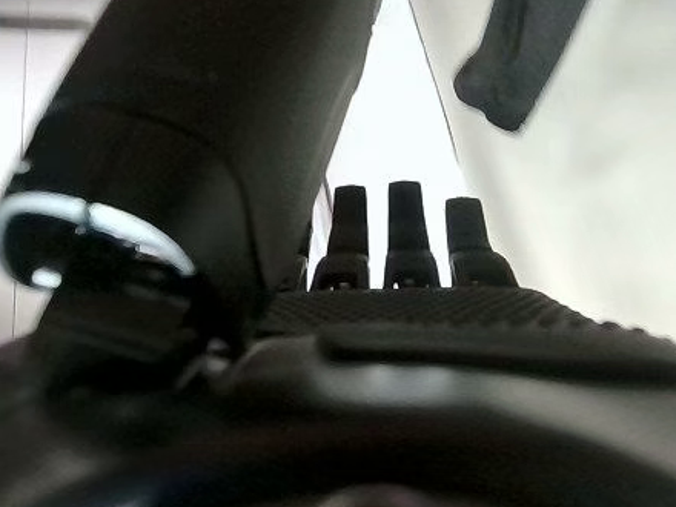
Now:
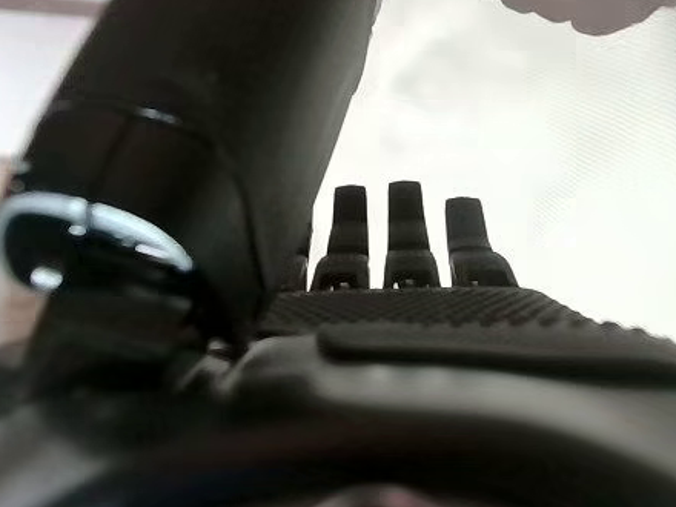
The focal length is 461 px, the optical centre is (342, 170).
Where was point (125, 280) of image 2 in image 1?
on the gripper
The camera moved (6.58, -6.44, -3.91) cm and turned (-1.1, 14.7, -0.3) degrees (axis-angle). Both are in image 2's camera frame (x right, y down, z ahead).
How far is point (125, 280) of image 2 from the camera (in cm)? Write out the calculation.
In image 1: it moves with the camera, so can't triangulate
Depth ≈ 5.9 cm
